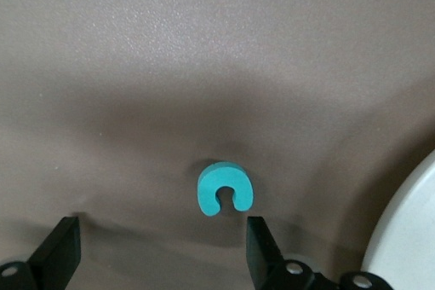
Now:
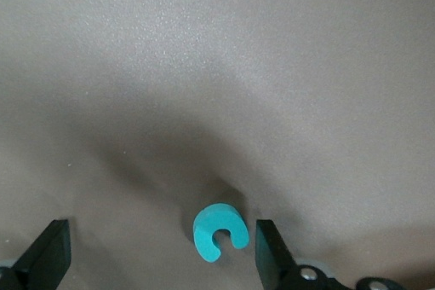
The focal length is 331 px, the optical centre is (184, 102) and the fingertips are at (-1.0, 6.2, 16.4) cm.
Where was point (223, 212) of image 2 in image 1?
[228, 170]
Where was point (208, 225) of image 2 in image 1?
[214, 179]
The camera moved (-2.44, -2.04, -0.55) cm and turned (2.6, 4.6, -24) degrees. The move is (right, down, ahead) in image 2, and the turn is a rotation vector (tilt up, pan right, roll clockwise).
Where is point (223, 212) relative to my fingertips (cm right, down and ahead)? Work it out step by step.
In image 1: (228, 170)
Lens distortion: small
Without the rotation = (228, 170) rotated by (-2.6, -4.6, 24) degrees = (168, 192)
Disparity in x = 168 − 223 = -55 px
Pixels from centre = 168 − 184 = -16 px
Depth = (focal length × move right − pixels from centre × move ahead) ÷ disparity = (331 × (-2.44) − (-16) × (-0.55)) ÷ (-55) = (-807.64 − 8.8) ÷ (-55) = -816.44 ÷ (-55) = 14.8 cm
Right of the camera = (x − centre x) × depth ÷ focal length = (223 − 184) × 14.8 ÷ 331 = 1.7 cm
Down from the camera = (y − centre y) × depth ÷ focal length = (212 − 102) × 14.8 ÷ 331 = 4.9 cm
From the fingertips = (right, down, depth) − fingertips = (1.7, 4.9, 14.8) − (-1.0, 6.2, 16.4) = (2.7, -1.3, -1.6) cm
Would the fingertips close on that exact spot? maybe
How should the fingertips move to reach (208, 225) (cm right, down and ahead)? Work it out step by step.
In image 1: (214, 179)
Lens distortion: small
Without the rotation = (214, 179) rotated by (-2.6, -4.6, 24) degrees = (151, 195)
Disparity in x = 151 − 208 = -57 px
Pixels from centre = 151 − 184 = -33 px
Depth = (focal length × move right − pixels from centre × move ahead) ÷ disparity = (331 × (-2.44) − (-33) × (-0.55)) ÷ (-57) = (-807.64 − 18.15) ÷ (-57) = -825.79 ÷ (-57) = 14.5 cm
Right of the camera = (x − centre x) × depth ÷ focal length = (208 − 184) × 14.5 ÷ 331 = 1.1 cm
Down from the camera = (y − centre y) × depth ÷ focal length = (225 − 102) × 14.5 ÷ 331 = 5.4 cm
From the fingertips = (right, down, depth) − fingertips = (1.1, 5.4, 14.5) − (-1.0, 6.2, 16.4) = (2.1, -0.8, -1.9) cm
Would the fingertips close on that exact spot? maybe
